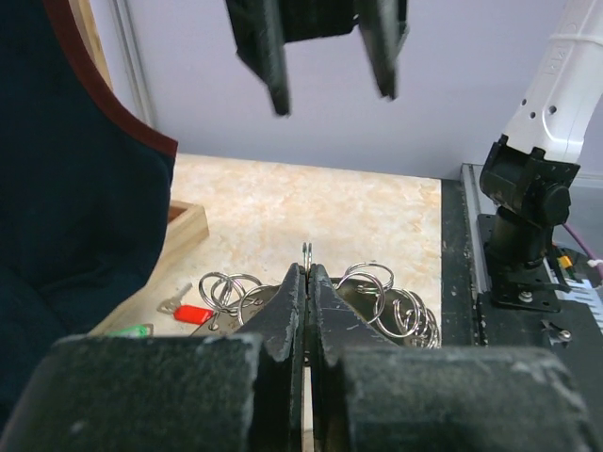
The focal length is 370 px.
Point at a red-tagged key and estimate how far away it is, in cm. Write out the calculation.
Position in the image: (191, 314)
Edge pixels: (174, 311), (210, 318)
Size in pixels = √((210 − 174)² + (318 − 311)²) = 37 px
Real size ≈ 4.2 cm
Distance from the camera = focal length × real size / size in pixels = 370 × 4.2 / 37 = 42.0 cm
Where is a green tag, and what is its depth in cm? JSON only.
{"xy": [138, 329], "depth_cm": 38.7}
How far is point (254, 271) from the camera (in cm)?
47.2
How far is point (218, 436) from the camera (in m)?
0.029
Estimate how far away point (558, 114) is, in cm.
35.5
